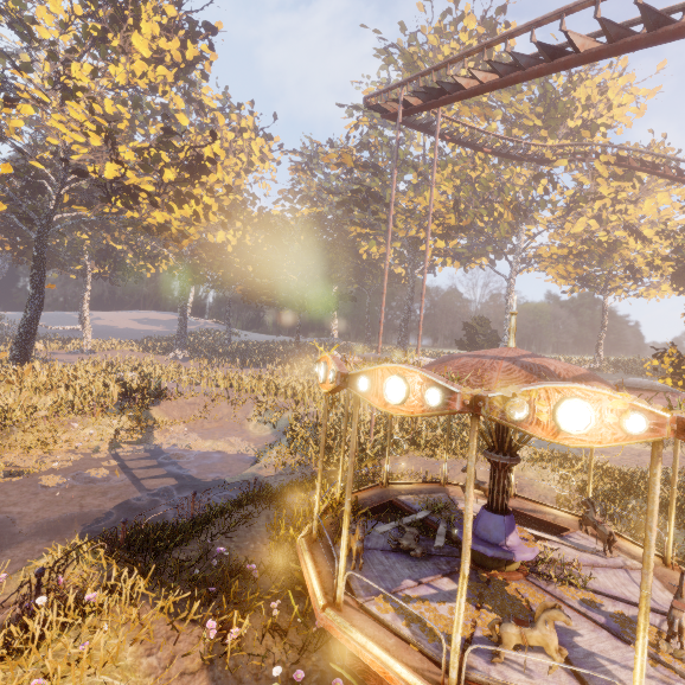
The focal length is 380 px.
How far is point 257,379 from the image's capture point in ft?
105

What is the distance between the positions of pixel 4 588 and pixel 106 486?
623cm

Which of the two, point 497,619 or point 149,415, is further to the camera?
point 149,415

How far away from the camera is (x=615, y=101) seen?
1387 inches

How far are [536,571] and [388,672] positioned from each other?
4210 millimetres

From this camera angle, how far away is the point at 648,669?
5250mm

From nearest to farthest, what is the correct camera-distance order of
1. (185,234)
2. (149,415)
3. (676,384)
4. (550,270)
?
(676,384) → (149,415) → (185,234) → (550,270)

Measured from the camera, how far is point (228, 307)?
60.0 metres

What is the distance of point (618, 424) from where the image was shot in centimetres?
392

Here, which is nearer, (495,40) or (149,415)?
(495,40)

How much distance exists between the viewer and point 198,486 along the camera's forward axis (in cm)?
1443

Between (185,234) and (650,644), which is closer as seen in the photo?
(650,644)

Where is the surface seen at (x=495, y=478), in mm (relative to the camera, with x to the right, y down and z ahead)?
(3117, 2750, 7650)

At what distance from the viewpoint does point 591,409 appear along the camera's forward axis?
12.9ft

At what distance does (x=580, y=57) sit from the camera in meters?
10.4

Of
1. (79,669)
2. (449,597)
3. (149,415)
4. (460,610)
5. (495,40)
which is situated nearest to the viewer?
(460,610)

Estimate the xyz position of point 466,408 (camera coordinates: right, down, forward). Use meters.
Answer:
(1.45, 0.77, 4.40)

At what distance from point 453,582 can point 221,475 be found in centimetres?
1127

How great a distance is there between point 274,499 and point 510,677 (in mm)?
7457

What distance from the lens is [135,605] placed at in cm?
642

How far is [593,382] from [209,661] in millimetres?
7617

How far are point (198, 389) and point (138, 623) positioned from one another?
72.3 ft

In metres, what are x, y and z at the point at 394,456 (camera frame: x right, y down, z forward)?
(2.24, 4.93, 16.38)
